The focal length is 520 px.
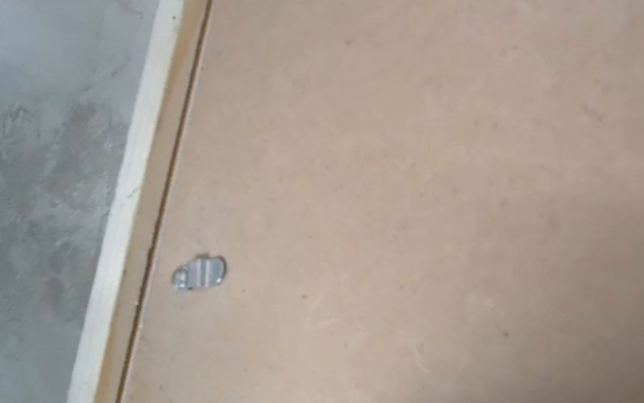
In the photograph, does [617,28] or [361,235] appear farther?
[361,235]

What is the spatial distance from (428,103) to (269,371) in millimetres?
77

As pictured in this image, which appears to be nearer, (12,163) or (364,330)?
(364,330)

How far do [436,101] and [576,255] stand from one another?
50 millimetres

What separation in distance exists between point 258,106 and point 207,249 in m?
0.043

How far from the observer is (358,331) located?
12.6 cm

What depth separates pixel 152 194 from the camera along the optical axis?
185 millimetres

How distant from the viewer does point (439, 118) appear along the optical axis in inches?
5.06

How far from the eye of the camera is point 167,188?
0.599 ft

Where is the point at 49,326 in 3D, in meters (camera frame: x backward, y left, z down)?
(-0.227, 0.109, 0.050)

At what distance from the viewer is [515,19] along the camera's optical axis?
12.4cm

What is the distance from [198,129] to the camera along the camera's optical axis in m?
0.182

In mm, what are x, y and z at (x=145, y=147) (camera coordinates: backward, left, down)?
(-193, 58, -15)

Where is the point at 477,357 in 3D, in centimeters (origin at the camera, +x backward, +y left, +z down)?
(-10.6, -3.4, 3.2)

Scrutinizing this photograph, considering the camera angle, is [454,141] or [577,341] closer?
[577,341]

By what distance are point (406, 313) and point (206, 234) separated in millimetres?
74

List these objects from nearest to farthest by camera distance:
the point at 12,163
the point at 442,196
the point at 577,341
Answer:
the point at 577,341 → the point at 442,196 → the point at 12,163

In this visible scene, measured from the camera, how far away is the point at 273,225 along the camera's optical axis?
15.1cm

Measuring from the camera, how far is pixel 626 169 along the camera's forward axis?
0.098 meters

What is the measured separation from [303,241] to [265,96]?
4.7 cm

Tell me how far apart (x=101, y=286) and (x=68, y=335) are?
0.147 feet

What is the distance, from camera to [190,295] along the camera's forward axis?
6.56 inches

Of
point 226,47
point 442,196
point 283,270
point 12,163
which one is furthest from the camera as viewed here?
point 12,163
